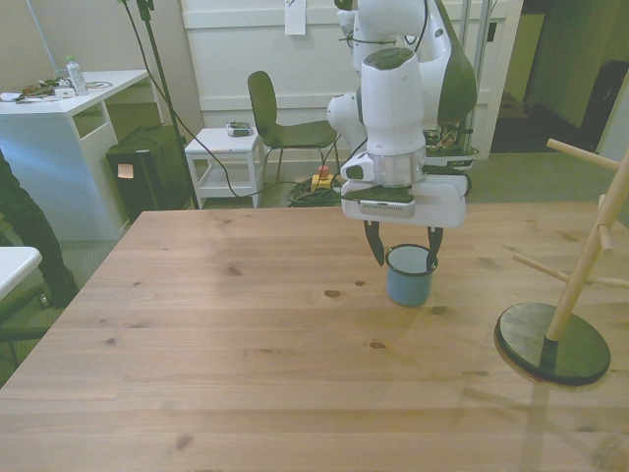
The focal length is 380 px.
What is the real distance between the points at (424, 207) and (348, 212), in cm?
13.3
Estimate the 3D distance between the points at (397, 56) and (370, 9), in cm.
24.8
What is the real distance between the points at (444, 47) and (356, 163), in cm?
23.0
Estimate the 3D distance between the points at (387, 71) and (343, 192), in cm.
20.6
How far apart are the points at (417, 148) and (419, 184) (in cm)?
5.5
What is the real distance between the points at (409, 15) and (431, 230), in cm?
37.3
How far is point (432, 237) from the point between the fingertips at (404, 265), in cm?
9.0
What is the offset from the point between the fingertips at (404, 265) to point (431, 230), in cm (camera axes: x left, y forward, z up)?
-2.6, -7.5, 6.0
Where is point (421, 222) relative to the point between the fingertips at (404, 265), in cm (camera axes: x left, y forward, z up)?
-0.8, -8.0, 7.2
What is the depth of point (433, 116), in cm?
59.3
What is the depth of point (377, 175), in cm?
57.3
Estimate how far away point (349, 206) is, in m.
0.658
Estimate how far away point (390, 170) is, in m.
0.556
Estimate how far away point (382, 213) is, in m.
0.631
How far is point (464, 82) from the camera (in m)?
0.558
